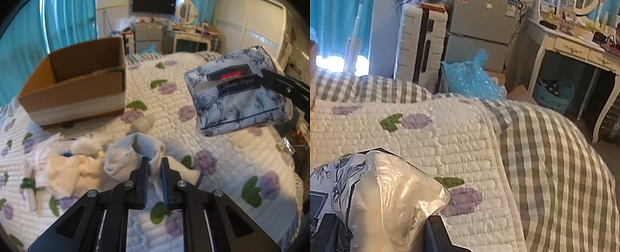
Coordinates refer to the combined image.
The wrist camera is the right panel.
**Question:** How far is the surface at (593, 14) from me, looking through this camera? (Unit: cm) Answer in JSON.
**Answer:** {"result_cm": 201.4}

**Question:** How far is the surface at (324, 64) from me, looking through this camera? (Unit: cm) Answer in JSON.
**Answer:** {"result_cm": 200.1}

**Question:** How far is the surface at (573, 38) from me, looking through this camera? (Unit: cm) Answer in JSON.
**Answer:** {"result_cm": 177.9}

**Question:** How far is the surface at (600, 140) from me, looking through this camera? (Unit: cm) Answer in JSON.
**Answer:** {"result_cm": 220.5}

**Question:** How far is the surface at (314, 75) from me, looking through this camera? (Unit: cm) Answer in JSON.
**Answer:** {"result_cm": 34.7}

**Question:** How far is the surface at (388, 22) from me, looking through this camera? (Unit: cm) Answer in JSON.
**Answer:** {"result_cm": 199.1}

